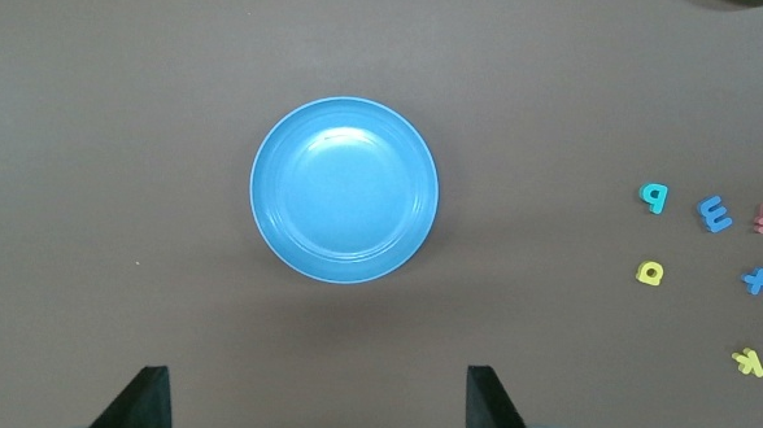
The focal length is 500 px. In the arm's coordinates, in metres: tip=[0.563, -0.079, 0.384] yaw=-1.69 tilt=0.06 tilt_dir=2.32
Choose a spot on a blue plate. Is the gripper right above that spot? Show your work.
Blue plate: pixel (343, 180)
Spot straight below the gripper: (356, 196)
Gap right in the image ≈ -0.014 m
Gap up in the image ≈ 0.017 m
Image right, in the arm's axes = (cos(yaw), sin(yaw)) = (cos(-1.69), sin(-1.69)) = (-0.119, -0.993)
Image up, in the arm's axes = (-sin(yaw), cos(yaw)) = (0.993, -0.119)
Move = gap right * image right + gap up * image up = -0.014 * (-0.119, -0.993) + 0.017 * (0.993, -0.119) = (0.019, 0.012) m
New position = tip + move = (0.563, -0.079) + (0.019, 0.012) = (0.582, -0.067) m
Length of the move = sqrt(0.019^2 + 0.012^2) = 0.022 m
Lined up (within 0.02 m)? 0.022 >= 0.02, so no
